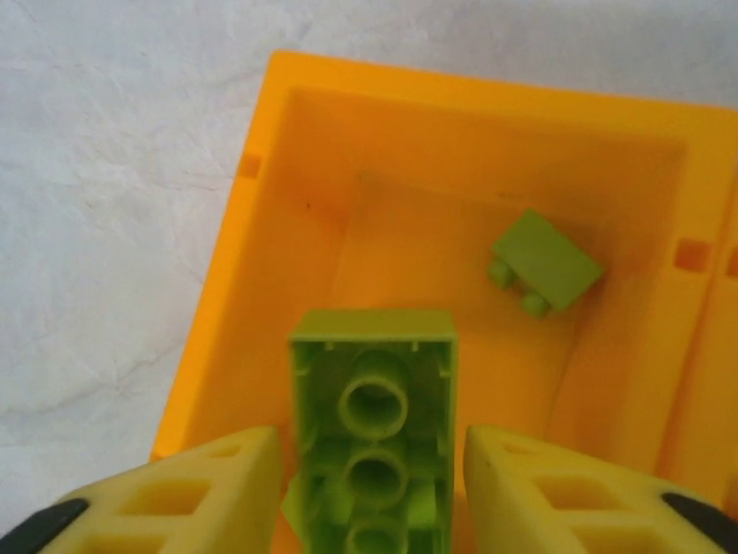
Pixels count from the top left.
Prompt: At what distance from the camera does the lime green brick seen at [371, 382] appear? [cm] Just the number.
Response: 9.2

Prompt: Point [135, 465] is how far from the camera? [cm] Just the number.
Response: 21.7

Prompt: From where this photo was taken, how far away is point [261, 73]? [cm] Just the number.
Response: 22.3

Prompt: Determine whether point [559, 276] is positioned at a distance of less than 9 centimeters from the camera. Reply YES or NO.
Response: NO.

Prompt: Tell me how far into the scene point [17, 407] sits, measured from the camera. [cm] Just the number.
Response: 23.9

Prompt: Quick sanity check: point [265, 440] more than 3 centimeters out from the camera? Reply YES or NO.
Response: YES.

